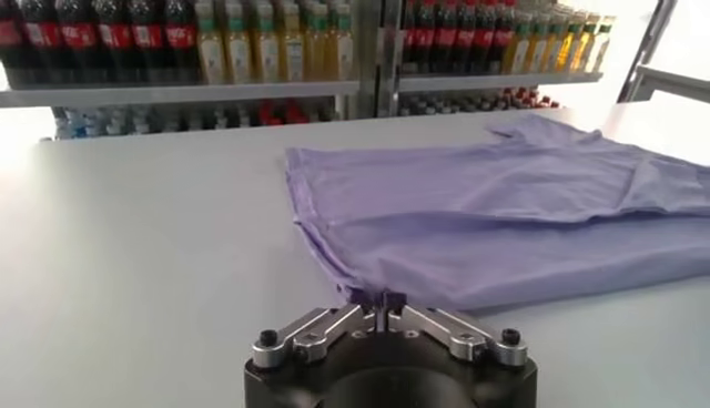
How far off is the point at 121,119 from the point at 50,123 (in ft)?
0.842

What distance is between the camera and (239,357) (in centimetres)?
23.6

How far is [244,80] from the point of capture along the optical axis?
3.284 ft

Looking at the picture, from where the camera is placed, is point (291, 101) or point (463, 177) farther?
point (291, 101)

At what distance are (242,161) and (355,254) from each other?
0.231m

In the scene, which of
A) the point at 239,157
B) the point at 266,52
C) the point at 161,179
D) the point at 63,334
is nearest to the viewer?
the point at 63,334

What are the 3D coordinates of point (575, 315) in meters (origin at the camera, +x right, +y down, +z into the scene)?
(0.173, 0.082, 0.285)

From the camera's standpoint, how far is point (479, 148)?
20.22 inches

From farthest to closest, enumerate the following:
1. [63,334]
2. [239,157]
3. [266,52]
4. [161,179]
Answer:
1. [266,52]
2. [239,157]
3. [161,179]
4. [63,334]

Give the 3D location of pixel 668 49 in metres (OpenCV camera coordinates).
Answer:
(1.971, -1.010, 2.283)

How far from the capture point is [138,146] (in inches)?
18.83

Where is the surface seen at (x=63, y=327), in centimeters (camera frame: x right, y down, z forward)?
(-19.7, 7.9, 24.5)

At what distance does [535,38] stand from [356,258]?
1263 mm

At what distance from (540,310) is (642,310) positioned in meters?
0.088

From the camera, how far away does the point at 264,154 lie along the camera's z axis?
483mm

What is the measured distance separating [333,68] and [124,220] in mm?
852

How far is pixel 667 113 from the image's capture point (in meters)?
0.765

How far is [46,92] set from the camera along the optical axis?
86.1 centimetres

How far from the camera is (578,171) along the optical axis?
479 mm

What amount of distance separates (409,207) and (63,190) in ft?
1.196

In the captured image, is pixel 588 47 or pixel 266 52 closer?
pixel 266 52

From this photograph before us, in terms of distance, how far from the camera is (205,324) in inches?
10.05

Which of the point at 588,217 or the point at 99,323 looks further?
the point at 588,217
